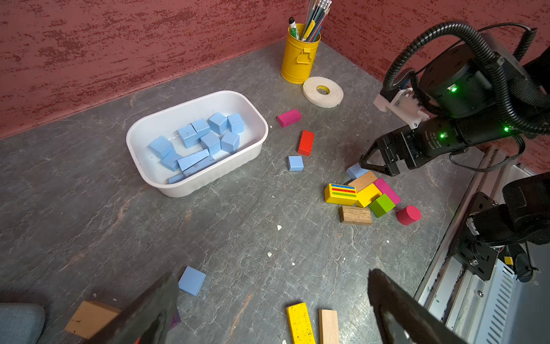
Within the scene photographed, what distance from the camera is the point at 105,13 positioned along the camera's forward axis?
375mm

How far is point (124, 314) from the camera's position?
0.068 meters

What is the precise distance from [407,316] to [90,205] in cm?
45.5

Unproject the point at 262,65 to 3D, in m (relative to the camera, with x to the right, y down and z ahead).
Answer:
(-0.032, -0.315, 0.620)

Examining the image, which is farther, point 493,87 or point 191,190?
point 191,190

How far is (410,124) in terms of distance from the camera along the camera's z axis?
12.56 inches

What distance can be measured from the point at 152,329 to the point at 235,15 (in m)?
0.678

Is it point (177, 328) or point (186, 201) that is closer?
point (177, 328)

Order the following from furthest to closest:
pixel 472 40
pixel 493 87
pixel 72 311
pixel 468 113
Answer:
pixel 72 311 → pixel 468 113 → pixel 493 87 → pixel 472 40

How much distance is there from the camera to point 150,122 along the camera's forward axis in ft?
1.239

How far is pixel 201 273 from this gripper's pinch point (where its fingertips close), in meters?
0.248

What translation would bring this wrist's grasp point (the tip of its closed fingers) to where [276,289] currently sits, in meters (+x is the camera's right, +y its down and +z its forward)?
(0.006, 0.129, 0.216)

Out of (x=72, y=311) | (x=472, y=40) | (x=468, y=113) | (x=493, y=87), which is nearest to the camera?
(x=472, y=40)

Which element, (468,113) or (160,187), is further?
(160,187)

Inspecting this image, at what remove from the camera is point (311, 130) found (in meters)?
0.502

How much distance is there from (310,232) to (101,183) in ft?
1.314

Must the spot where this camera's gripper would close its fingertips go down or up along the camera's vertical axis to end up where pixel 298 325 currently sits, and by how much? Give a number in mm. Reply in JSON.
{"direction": "down", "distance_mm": 160}

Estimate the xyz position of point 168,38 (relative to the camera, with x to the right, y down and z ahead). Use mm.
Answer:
(-258, -306, 478)

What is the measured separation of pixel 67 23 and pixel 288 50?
0.463m

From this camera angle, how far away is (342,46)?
2.455ft

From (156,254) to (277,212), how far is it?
214mm

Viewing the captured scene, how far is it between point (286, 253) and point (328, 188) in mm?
146

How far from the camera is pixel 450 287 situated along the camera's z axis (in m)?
0.350

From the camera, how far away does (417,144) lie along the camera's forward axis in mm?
315

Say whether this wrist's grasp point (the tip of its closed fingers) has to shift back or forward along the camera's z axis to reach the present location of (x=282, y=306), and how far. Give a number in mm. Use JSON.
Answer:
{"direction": "forward", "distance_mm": 206}

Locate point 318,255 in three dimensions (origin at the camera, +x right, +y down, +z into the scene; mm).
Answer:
(83, 143, 347)

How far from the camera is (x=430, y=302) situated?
13.08 inches
